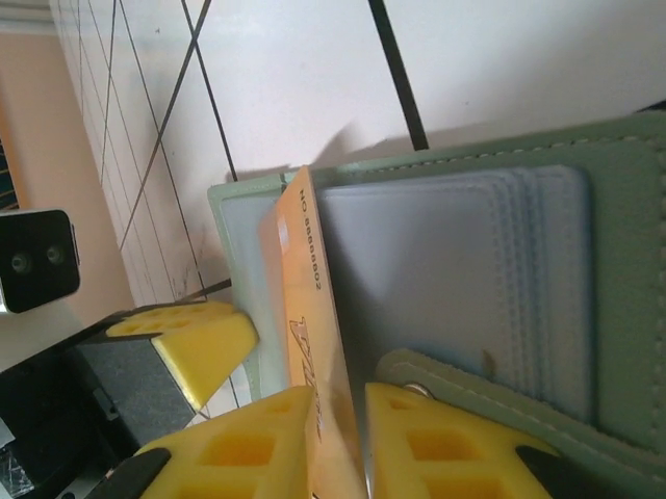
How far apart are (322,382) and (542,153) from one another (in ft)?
0.235

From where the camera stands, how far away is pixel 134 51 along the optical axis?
257mm

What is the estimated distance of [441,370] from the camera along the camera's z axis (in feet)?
0.263

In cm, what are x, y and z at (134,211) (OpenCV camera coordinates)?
(-19.5, -4.2, 40.3)

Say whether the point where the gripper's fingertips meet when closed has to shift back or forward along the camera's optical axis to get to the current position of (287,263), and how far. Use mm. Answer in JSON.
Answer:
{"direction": "forward", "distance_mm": 23}

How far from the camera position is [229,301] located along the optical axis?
21.3 centimetres

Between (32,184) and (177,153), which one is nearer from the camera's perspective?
(177,153)

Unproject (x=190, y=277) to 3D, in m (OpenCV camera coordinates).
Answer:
(-0.094, 0.015, 0.273)

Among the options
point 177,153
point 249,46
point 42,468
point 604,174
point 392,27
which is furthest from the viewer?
point 177,153

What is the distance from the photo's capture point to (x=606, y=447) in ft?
0.188

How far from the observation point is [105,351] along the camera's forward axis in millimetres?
164

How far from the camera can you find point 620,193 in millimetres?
51

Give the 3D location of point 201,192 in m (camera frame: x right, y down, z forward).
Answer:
(-0.067, -0.031, 0.211)

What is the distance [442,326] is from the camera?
0.263 feet

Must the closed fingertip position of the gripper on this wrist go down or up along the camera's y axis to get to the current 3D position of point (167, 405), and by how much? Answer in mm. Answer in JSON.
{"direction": "down", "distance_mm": 27}

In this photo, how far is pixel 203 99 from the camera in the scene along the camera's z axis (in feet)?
0.582

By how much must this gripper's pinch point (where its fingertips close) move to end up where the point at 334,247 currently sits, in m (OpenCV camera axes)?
(-0.002, -0.036, 0.012)

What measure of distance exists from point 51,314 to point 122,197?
0.968 feet

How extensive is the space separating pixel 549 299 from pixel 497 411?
0.023 meters

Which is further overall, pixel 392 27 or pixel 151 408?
pixel 151 408

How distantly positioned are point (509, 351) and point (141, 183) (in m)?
0.341

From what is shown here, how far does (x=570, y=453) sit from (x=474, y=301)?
27 mm

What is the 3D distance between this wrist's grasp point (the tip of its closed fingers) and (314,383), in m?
0.016

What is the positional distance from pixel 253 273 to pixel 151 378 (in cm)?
5.8

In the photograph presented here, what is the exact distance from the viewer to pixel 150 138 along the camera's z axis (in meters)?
0.275

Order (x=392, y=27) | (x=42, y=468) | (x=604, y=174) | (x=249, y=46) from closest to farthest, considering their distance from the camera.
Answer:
1. (x=604, y=174)
2. (x=392, y=27)
3. (x=249, y=46)
4. (x=42, y=468)

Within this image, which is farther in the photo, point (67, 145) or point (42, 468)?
point (67, 145)
